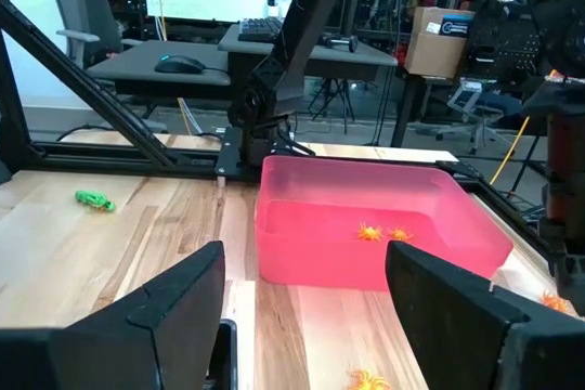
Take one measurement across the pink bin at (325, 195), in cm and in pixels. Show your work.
Physical span ≈ 25.2 cm
Edge pixels: (256, 218), (505, 235)
Span in pixels = √((505 − 256)² + (235 − 218)²) = 250 px
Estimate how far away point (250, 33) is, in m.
0.930
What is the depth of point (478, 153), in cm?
312.0
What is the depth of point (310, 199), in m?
0.519
